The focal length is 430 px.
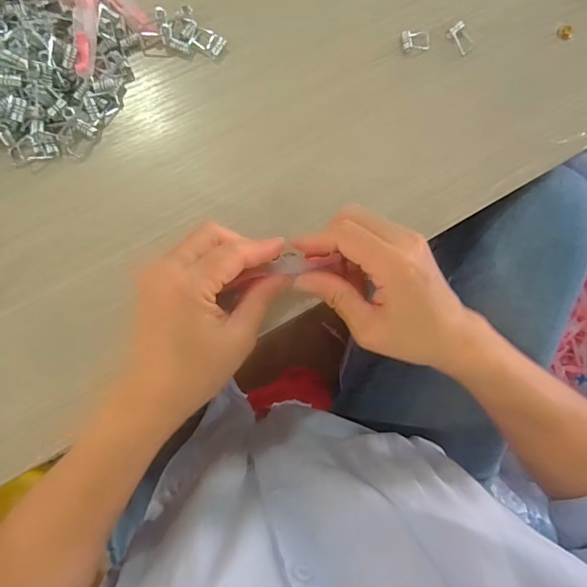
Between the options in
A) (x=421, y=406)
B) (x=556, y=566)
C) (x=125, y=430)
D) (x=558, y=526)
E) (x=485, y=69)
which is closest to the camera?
(x=556, y=566)

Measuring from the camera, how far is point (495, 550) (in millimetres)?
209

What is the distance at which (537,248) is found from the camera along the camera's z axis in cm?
33.9

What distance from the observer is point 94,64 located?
286 millimetres

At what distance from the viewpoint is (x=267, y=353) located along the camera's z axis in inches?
40.49

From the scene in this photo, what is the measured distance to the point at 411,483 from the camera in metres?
0.269

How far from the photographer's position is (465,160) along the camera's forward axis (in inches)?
13.02

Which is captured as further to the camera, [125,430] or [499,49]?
[499,49]

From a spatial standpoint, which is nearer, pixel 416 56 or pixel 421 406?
pixel 416 56

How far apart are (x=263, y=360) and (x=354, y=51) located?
787 mm

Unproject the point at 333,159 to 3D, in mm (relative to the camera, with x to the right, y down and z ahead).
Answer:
(29, -98, 317)

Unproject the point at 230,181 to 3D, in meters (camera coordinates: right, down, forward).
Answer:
(-0.045, -0.080, 0.311)

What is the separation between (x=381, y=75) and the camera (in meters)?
0.328

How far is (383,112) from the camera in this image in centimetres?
32.3

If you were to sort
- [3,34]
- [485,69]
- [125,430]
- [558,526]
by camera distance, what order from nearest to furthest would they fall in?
1. [125,430]
2. [3,34]
3. [558,526]
4. [485,69]

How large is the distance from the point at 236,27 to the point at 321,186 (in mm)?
136

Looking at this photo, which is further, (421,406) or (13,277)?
(421,406)

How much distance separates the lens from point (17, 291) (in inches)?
11.13

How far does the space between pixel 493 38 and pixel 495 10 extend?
0.022m

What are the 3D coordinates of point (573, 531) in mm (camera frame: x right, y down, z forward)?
(189, 160, 292)

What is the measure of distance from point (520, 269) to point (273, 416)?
0.273 m

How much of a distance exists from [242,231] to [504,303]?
216 mm

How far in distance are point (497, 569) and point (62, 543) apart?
22.4 cm
